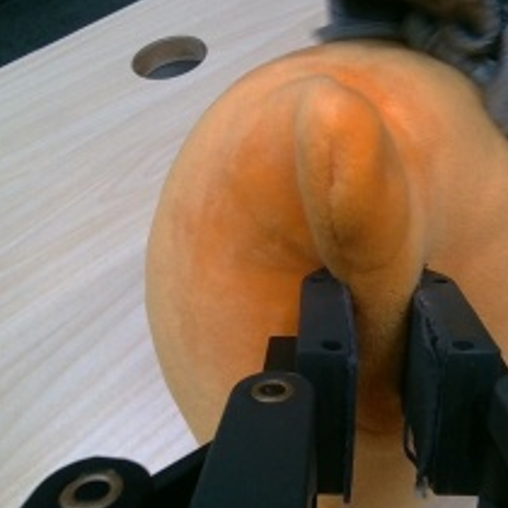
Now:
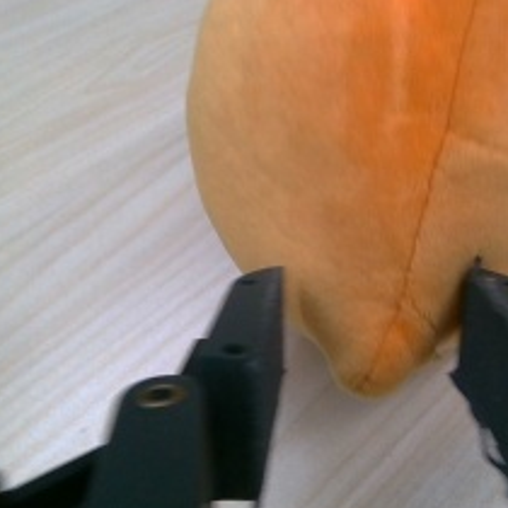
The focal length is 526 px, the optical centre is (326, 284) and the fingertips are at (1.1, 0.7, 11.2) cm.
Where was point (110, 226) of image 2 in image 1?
[116, 334]
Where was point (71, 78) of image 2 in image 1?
[89, 187]
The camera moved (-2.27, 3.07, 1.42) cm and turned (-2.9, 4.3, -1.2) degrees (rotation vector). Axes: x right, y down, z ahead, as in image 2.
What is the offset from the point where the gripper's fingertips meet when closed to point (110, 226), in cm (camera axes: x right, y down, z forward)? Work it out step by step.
Match in image 1: (116, 334)
Lens distortion: small
With the camera's turn undone = (116, 334) rotated by (2.9, -4.3, 1.2) degrees = (69, 304)
Disparity in y = 304 - 226 = 78 px
Pixels from centre = 304 - 284 = 20 px
Depth = (focal length × move down - pixels from centre × move ahead) / disparity = (526 × 3.07 - 20 × 1.42) / 78 = (1614.82 - 28.4) / 78 = 1586.42 / 78 = 20.3 cm
Right of the camera = (x - centre x) × depth / focal length = (110 - 326) × 20.3 / 526 = -8.3 cm
Down from the camera = (y - centre y) × depth / focal length = (226 - 284) × 20.3 / 526 = -2.2 cm
Offset = (right, down, depth) - fingertips = (-8.3, -2.2, 20.3) - (1.1, 0.7, 11.2) = (-9.4, -2.9, 9.1) cm
Would the fingertips close on that exact spot? no
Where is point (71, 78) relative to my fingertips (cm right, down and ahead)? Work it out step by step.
Match in image 1: (89, 187)
Lens distortion: small
With the camera's turn undone = (89, 187) rotated by (2.9, -4.3, 1.2) degrees = (39, 149)
Disparity in y = 149 - 78 = 71 px
Pixels from centre = 149 - 284 = -135 px
Depth = (focal length × move down - pixels from centre × move ahead) / disparity = (526 × 3.07 - (-135) × 1.42) / 71 = (1614.82 - (-191.7)) / 71 = 1806.52 / 71 = 25.4 cm
Right of the camera ≈ -12.5 cm
Down from the camera ≈ -10.0 cm
Offset = (right, down, depth) - fingertips = (-12.5, -10.0, 25.4) - (1.1, 0.7, 11.2) = (-13.6, -10.7, 14.2) cm
Would the fingertips close on that exact spot? no
